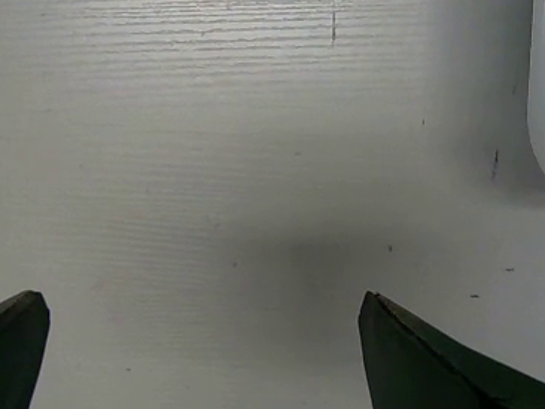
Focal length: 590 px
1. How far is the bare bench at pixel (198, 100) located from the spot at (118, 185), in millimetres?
62
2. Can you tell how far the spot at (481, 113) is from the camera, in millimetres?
294
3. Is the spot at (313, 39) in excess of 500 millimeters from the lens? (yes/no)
no
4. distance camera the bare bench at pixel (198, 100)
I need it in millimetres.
297
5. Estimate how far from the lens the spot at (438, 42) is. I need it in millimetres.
287
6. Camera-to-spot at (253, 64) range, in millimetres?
293
